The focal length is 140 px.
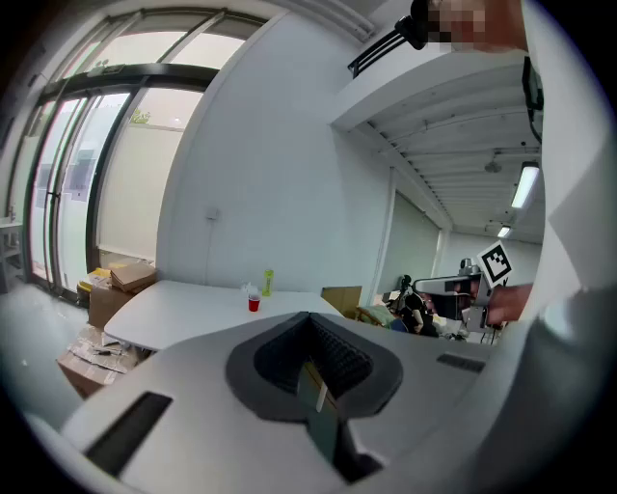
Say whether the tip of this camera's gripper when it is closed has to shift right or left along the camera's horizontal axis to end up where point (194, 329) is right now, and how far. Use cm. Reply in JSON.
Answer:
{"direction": "left", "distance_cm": 46.3}

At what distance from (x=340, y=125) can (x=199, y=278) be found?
1.853m

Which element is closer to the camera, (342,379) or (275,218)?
(342,379)

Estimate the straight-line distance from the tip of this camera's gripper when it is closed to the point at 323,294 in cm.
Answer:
134.5

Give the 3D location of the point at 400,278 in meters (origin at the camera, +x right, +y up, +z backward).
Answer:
(1.790, -0.643, -2.542)

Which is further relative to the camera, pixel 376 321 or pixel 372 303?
pixel 372 303

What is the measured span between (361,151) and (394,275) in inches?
83.14

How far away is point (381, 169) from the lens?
1.636m

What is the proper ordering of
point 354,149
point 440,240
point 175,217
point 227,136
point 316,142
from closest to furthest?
point 175,217, point 227,136, point 316,142, point 354,149, point 440,240

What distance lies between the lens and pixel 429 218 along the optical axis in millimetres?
3071

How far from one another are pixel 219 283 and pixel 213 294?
206 mm

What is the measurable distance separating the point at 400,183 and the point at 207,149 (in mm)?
2574

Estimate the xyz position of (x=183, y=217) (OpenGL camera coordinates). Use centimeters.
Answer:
(-83.0, 18.6, -77.9)

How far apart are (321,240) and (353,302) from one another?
2.863ft

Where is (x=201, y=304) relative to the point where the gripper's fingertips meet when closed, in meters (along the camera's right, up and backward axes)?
(-0.564, -0.250, -0.508)

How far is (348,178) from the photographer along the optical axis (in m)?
1.379

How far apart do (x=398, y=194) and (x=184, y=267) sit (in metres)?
2.936

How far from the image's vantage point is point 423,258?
310.0cm

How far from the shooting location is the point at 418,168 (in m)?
1.835

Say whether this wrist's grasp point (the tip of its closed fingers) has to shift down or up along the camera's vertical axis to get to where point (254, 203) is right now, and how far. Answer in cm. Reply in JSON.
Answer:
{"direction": "up", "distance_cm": 36.3}

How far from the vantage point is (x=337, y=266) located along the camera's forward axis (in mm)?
1441

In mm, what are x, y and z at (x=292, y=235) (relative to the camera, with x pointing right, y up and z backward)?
(-134, 79, -1170)

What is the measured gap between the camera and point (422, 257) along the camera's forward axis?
305.0 cm

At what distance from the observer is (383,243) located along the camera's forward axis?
1.772 m

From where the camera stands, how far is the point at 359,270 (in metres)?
1.610

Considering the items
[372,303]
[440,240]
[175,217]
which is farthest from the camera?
[440,240]

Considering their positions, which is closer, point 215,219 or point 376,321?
point 215,219
